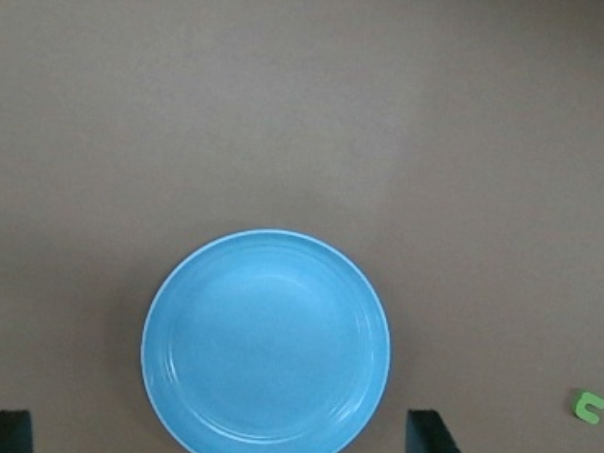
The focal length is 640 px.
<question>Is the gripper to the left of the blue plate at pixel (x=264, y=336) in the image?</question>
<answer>Yep.</answer>
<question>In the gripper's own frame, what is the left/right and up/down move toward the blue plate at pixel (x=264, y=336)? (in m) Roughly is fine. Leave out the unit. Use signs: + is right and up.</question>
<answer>0.01, -0.09</answer>
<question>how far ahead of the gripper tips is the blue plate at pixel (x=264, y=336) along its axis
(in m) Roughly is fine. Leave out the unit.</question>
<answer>0.35</answer>
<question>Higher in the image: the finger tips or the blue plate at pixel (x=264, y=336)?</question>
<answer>The blue plate at pixel (x=264, y=336).</answer>
